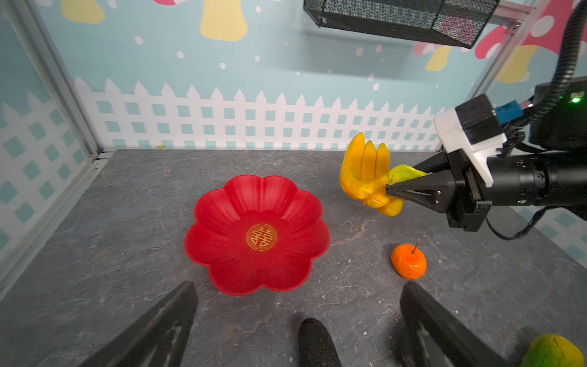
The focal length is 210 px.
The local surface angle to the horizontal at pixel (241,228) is 3°.
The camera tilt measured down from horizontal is 40°.
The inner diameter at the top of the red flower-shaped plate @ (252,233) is 23.3 centimetres.
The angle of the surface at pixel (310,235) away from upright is 46°.
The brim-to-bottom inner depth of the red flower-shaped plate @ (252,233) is 4.6 centimetres.
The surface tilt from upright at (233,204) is 47°.
